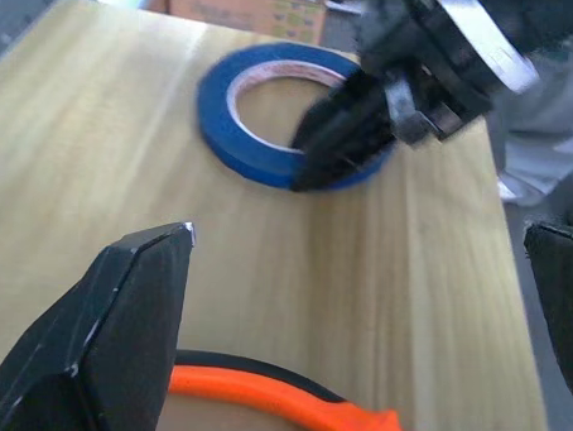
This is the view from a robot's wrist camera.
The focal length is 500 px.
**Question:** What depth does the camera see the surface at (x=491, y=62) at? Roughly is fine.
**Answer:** approx. 7 in

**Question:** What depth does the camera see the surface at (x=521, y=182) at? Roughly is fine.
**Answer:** approx. 43 in

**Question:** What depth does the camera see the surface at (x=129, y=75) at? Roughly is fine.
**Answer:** approx. 12 in

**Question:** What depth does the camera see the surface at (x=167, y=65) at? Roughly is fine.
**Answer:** approx. 13 in

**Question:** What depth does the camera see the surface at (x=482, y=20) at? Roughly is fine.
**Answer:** approx. 7 in

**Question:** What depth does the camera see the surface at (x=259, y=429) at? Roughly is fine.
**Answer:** approx. 7 in

